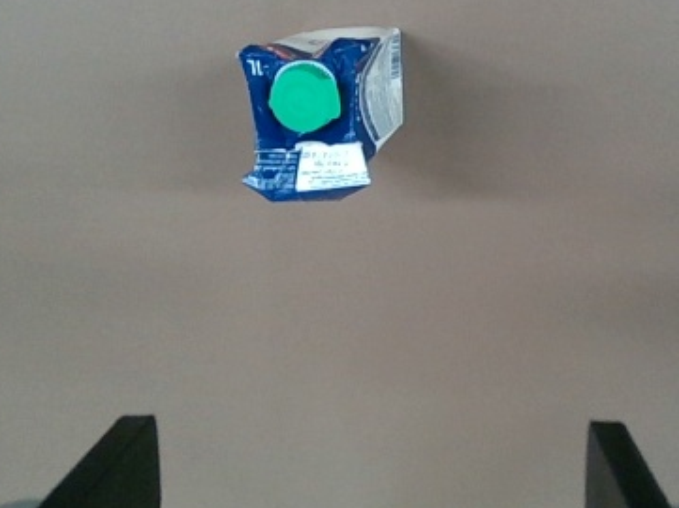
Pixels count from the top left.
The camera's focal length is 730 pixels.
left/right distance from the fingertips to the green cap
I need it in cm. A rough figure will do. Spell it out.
left five centimetres
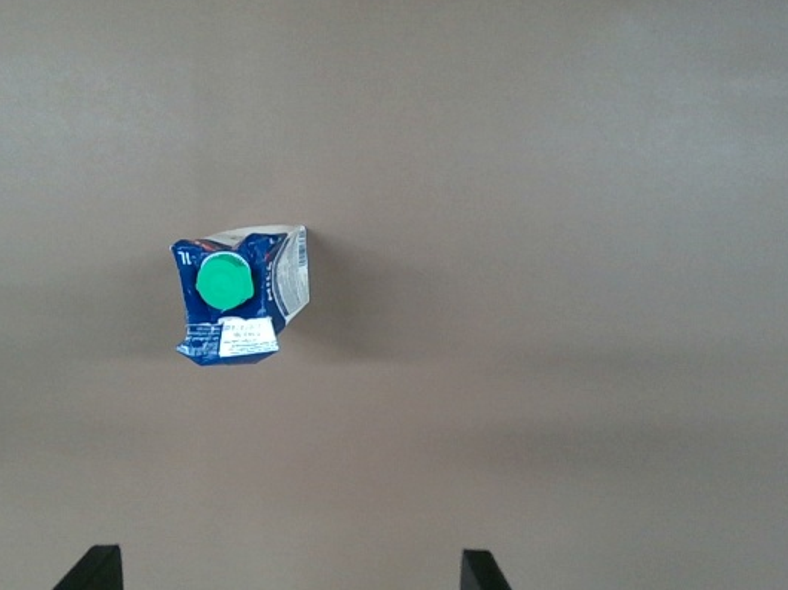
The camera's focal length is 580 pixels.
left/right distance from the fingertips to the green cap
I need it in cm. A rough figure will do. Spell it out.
left five centimetres
